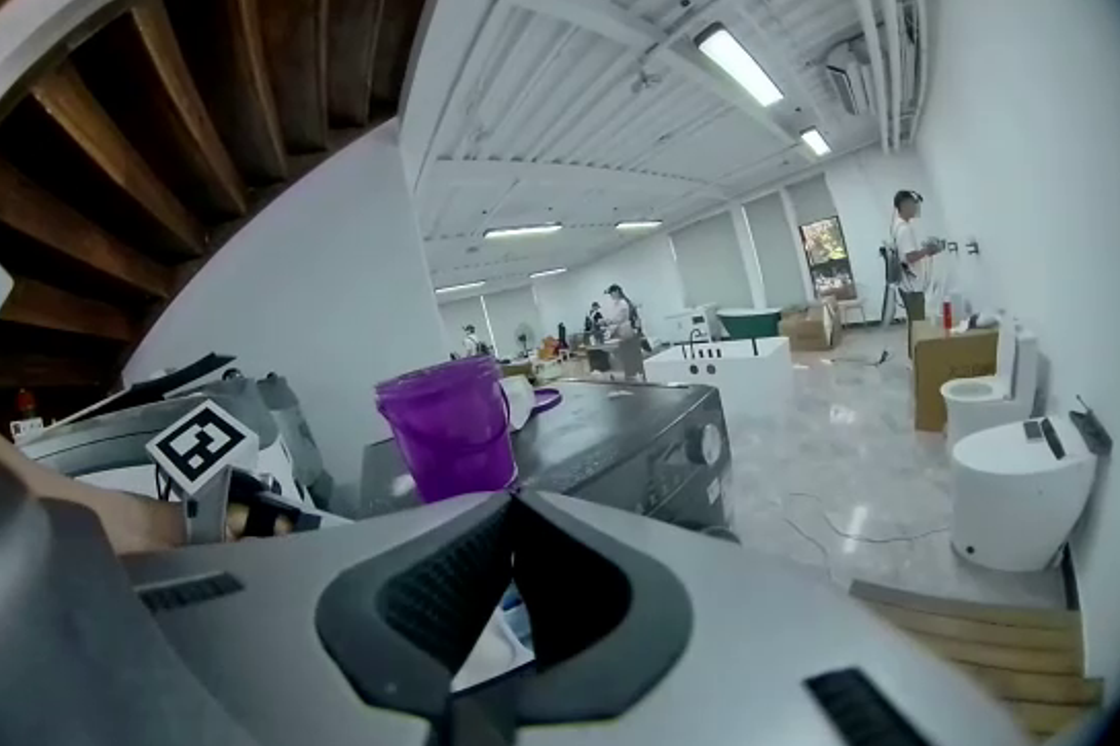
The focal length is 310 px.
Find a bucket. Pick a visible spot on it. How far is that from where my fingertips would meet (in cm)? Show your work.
Where the fingertips would meet: at (503, 484), depth ≈ 10.7 cm
Bucket: at (449, 420), depth ≈ 33.3 cm
Ahead = object depth - fingertip depth = 33.3 - 10.7 = 22.6 cm
Right of the fingertips ≈ -7.5 cm
Down from the fingertips ≈ 3.8 cm
Total distance = √(ahead² + right² + down²) = √(22.6² + (-7.5)² + 3.8²) = 24.1 cm
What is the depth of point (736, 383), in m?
2.442
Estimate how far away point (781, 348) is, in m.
2.341
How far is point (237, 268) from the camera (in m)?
1.194
